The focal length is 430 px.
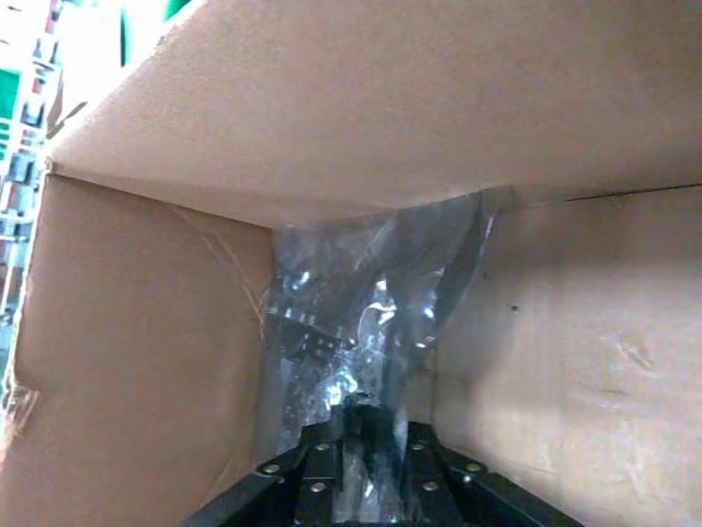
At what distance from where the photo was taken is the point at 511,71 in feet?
0.330

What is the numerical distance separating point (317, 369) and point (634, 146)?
182mm

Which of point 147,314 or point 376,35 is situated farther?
point 147,314

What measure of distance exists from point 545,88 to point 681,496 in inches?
5.71

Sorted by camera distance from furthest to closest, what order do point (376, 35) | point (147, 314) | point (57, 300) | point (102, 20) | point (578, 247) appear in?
point (102, 20)
point (147, 314)
point (57, 300)
point (578, 247)
point (376, 35)

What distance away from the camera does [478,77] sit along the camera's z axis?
0.104 meters

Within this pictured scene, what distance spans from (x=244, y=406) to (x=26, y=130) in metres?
6.629

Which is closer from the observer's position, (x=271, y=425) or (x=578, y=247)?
(x=578, y=247)

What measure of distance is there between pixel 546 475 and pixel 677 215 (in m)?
0.115

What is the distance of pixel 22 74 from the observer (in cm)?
533.6

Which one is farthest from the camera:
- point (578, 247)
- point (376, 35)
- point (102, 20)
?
point (102, 20)

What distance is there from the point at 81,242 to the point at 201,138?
0.102 m

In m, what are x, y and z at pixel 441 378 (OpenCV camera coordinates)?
(0.047, 0.059, 0.217)

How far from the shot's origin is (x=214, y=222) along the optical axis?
265mm

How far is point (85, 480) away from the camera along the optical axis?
210 mm

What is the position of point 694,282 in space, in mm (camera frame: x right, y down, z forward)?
(124, 8, 152)

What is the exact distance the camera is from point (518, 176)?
0.539ft

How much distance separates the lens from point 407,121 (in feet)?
0.426

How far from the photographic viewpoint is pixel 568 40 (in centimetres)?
8.8

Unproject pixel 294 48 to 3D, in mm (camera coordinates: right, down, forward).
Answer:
(-13, -50, 101)

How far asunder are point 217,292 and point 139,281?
0.157 ft

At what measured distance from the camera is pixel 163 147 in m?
0.167

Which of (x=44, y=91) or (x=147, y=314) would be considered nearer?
(x=147, y=314)
